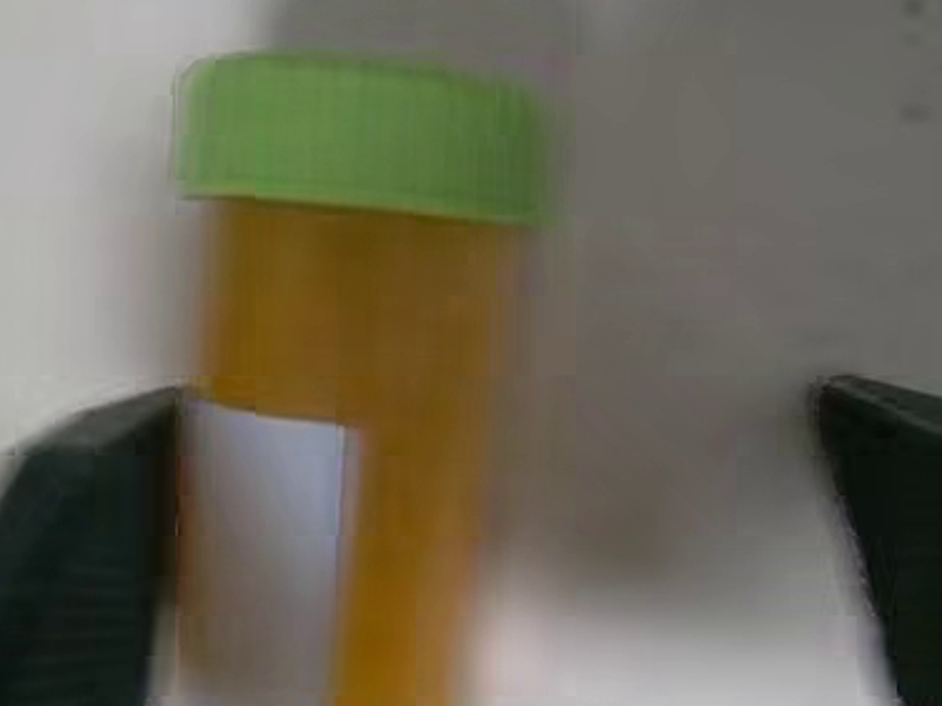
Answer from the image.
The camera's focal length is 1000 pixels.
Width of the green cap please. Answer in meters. The span of the green cap from edge to edge is 0.012 m.
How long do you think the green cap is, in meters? The maximum extent of the green cap is roughly 0.032 m.
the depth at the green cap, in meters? Measured from the camera, the green cap is 0.079 m away.
